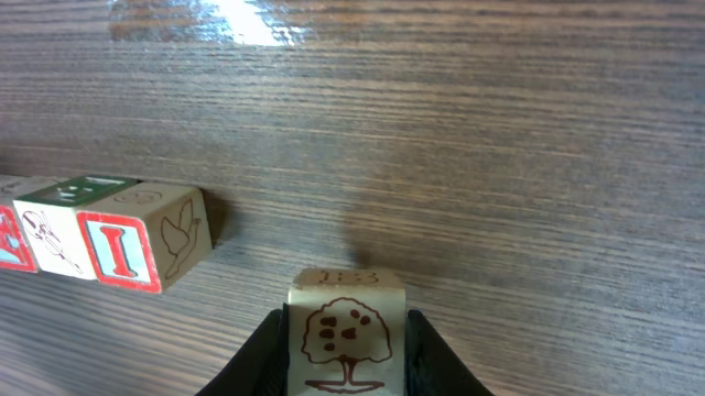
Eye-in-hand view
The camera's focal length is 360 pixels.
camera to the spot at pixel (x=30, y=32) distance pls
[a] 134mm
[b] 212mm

a

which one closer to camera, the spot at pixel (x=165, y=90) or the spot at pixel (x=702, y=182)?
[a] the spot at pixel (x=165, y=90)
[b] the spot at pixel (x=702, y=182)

b

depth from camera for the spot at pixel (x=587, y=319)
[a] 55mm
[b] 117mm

b

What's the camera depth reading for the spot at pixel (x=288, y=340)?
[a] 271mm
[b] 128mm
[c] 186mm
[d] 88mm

d

